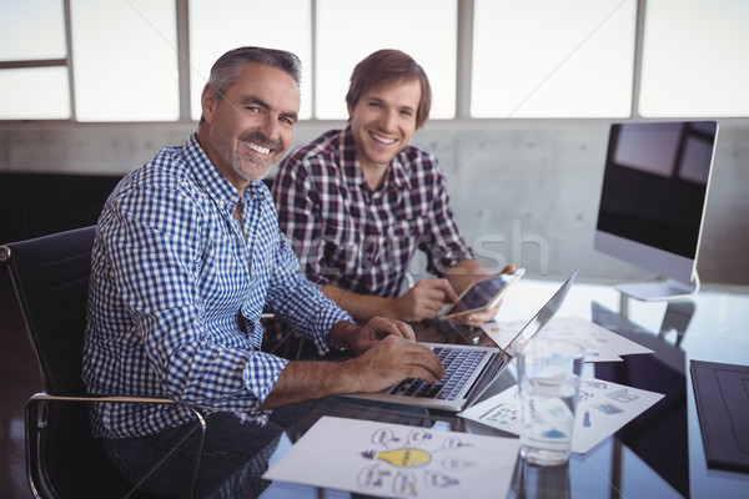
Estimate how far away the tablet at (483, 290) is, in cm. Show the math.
Edges: (442, 315), (523, 275)
Real span ≈ 22.9 cm
Span in the image = √((523 − 442)² + (315 − 275)²) = 90 px
Focal length ≈ 620 px
Depth = focal length × real span / span in the image = 620 × 22.9 / 90 = 157.8 cm
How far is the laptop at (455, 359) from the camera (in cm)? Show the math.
Edges: (396, 404), (576, 272)
Real span ≈ 37.9 cm
Span in the image = √((576 − 396)² + (404 − 272)²) = 223 px
Depth = focal length × real span / span in the image = 620 × 37.9 / 223 = 105.4 cm
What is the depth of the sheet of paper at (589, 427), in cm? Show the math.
Edges: (458, 415), (664, 396)
Real span ≈ 31.8 cm
Span in the image = √((664 − 458)² + (415 − 396)²) = 207 px
Depth = focal length × real span / span in the image = 620 × 31.8 / 207 = 95.2 cm
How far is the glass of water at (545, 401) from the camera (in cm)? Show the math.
Edges: (551, 339), (536, 465)
Real span ≈ 16.2 cm
Span in the image = √((551 − 536)² + (465 − 339)²) = 127 px
Depth = focal length × real span / span in the image = 620 × 16.2 / 127 = 79.1 cm
